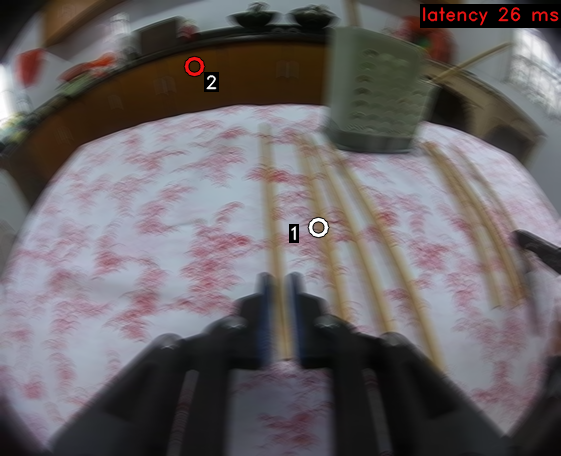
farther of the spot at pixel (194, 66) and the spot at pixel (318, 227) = the spot at pixel (194, 66)
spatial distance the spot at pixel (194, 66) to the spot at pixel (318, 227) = 134.3 cm
